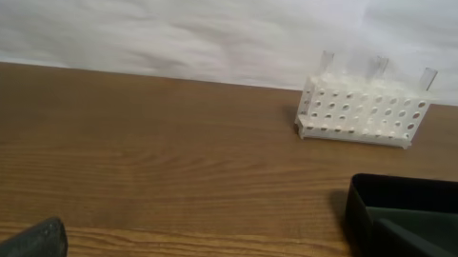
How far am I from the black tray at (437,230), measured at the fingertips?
Approximately 35.9 centimeters
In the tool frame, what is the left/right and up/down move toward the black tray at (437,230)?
24.3 centimeters to the right, 18.4 centimeters down
